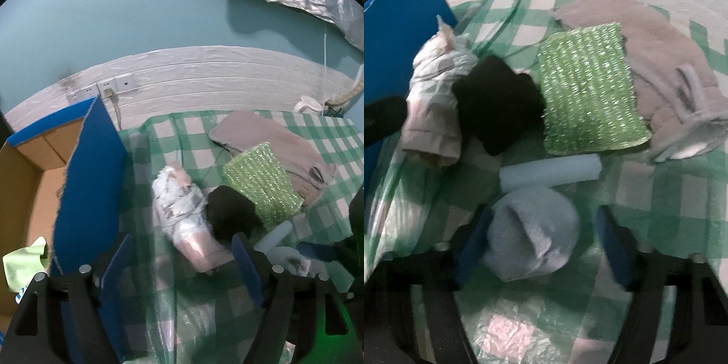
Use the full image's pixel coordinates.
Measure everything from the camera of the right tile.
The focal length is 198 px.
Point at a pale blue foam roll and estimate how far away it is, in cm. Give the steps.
Position in the image: (552, 172)
Opposite edges: (500, 179), (601, 165)
Size in pixels = sqrt((601 - 500)^2 + (179 - 165)^2) = 102 px
Physical size ≈ 6.8 cm
Distance from the camera = focal length * physical size / size in pixels = 198 * 6.8 / 102 = 13.2 cm
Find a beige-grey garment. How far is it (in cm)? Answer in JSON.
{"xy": [673, 58], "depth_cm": 10.5}
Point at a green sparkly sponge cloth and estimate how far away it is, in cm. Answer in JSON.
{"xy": [590, 86], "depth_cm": 13.1}
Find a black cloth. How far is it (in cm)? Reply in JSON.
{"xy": [498, 102], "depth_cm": 12.1}
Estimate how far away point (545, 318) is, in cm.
10.1
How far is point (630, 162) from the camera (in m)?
0.14
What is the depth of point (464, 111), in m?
0.12
